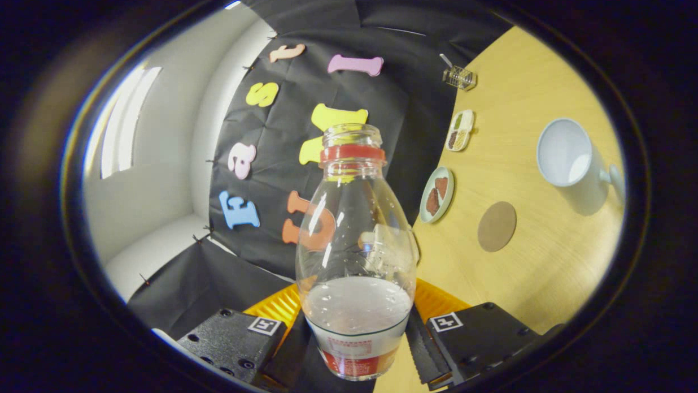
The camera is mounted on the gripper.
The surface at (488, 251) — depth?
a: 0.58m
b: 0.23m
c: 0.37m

b

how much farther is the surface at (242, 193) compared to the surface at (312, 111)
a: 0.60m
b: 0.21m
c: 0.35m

b

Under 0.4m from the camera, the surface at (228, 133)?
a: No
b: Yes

a

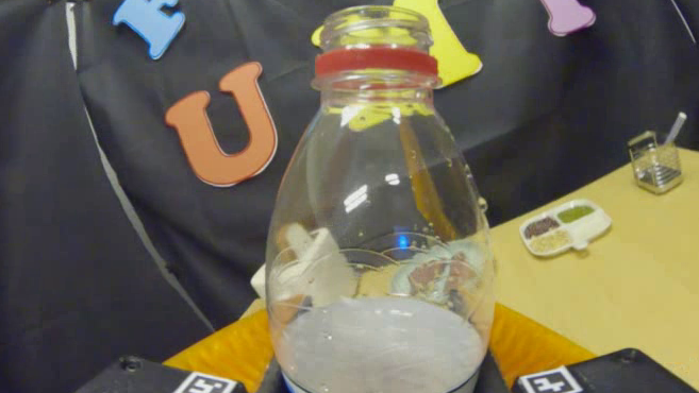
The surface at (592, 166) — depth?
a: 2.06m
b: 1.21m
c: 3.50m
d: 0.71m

d

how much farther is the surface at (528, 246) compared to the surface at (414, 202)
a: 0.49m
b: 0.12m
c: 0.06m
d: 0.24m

a

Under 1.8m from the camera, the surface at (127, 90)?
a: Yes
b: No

a

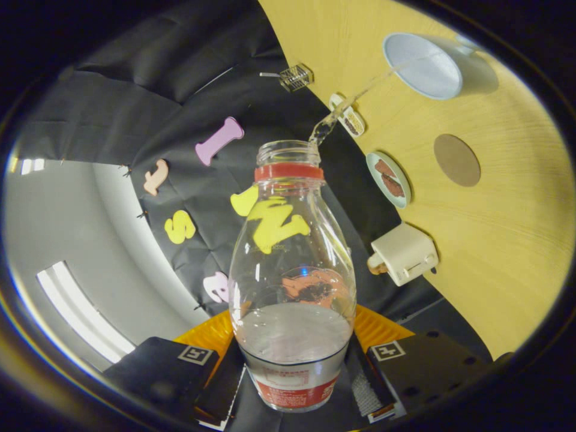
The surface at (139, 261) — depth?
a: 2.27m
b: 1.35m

b

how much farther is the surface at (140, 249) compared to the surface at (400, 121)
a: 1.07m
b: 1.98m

a

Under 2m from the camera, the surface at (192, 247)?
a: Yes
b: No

a

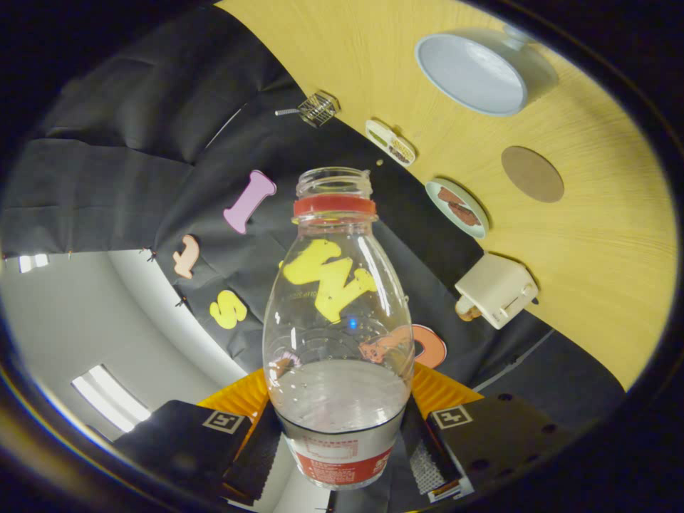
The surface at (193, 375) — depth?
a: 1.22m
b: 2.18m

a

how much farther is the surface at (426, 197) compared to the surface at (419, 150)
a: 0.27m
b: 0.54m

a

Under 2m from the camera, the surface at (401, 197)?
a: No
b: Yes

b

